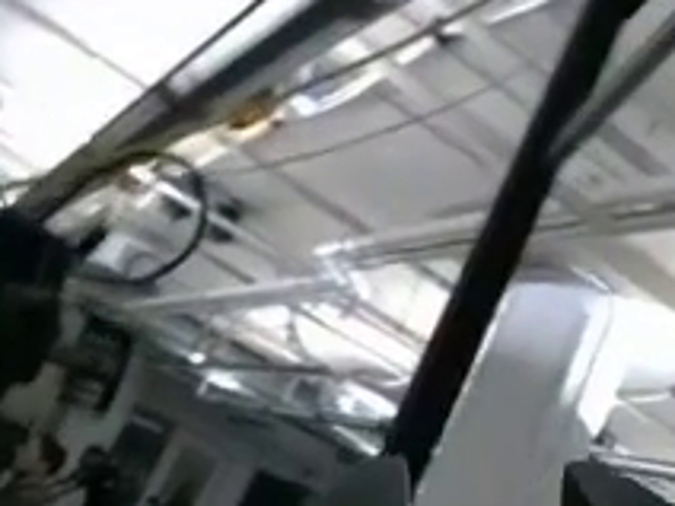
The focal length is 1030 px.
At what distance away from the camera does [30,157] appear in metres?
5.430

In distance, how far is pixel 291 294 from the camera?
539.2 centimetres

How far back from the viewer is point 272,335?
17.894 ft

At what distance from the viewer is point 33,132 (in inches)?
213.40
